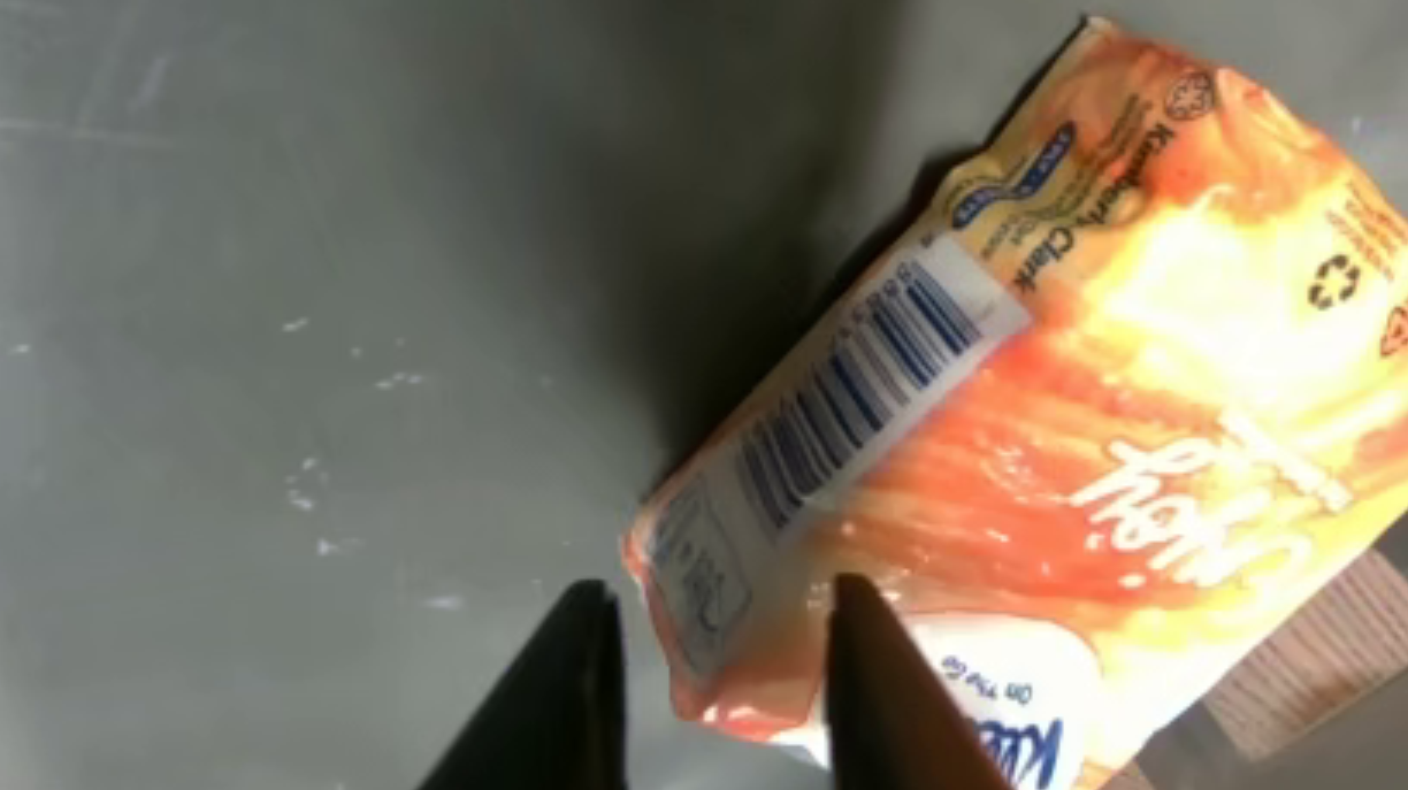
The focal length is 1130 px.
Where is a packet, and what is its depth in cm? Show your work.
Position in the image: (1157, 370)
Opposite edges: (766, 741), (1356, 169)
Span in pixels = √((1356 - 766)² + (741 - 169)²) = 822 px
Real span ≈ 6.6 cm
Distance = focal length · real span / span in pixels = 1130 · 6.6 / 822 = 9.1 cm
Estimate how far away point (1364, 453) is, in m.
0.096
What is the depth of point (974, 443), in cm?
9.1
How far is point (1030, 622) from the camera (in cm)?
9.7
